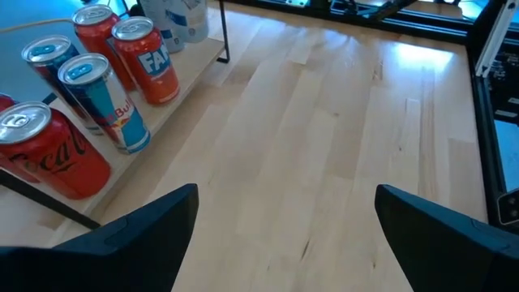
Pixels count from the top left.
Between the red can at (139, 45) and the silver lid at (26, 118), the distance is fifteen centimetres.
The red can at (139, 45) is approximately six centimetres in width.
Comparing the silver lid at (26, 118) with the red can at (139, 45), the object at greater depth is the red can.
